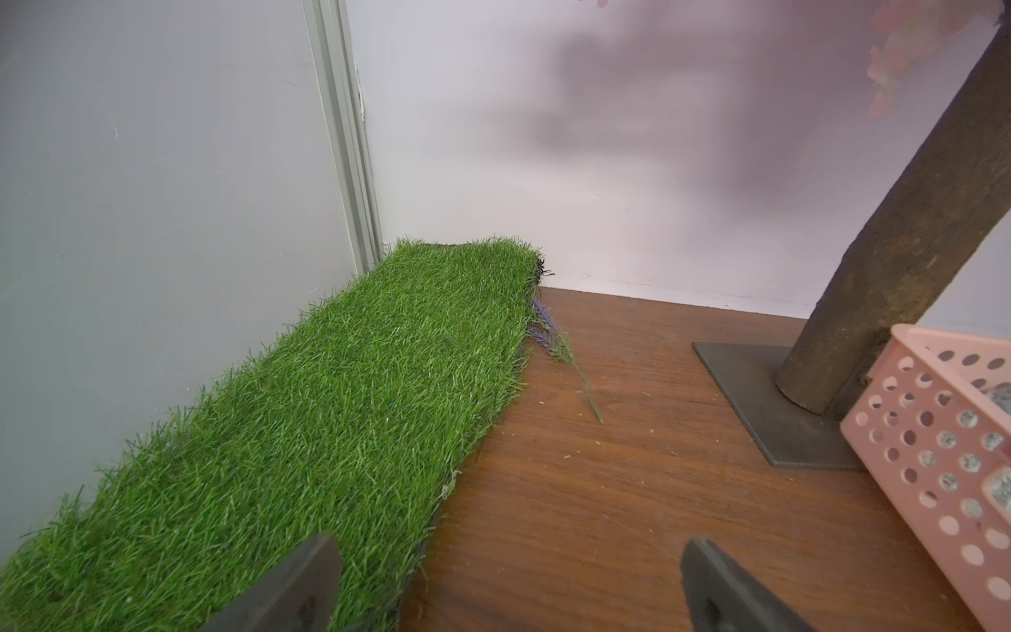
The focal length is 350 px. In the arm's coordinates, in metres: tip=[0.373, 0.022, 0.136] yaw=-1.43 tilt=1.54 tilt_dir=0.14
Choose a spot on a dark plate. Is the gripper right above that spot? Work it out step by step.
Dark plate: pixel (777, 404)
Going straight down, the gripper lands: below the image
Error right in the image: about 0.238 m
Error up in the image: about 0.175 m
Image right, in the arm's axes = (cos(yaw), sin(yaw)) = (cos(-1.43), sin(-1.43)) = (0.140, -0.990)
Image up, in the arm's axes = (-sin(yaw), cos(yaw)) = (0.990, 0.140)
Move = error right * image right + error up * image up = 0.238 * (0.140, -0.990) + 0.175 * (0.990, 0.140) = (0.207, -0.211) m
Goal = tip + move = (0.373, 0.022) + (0.207, -0.211) = (0.580, -0.189) m
Distance to move = sqrt(0.207^2 + (-0.211)^2) = 0.296 m
Lined up (within 0.02 m)? 0.296 >= 0.02, so no
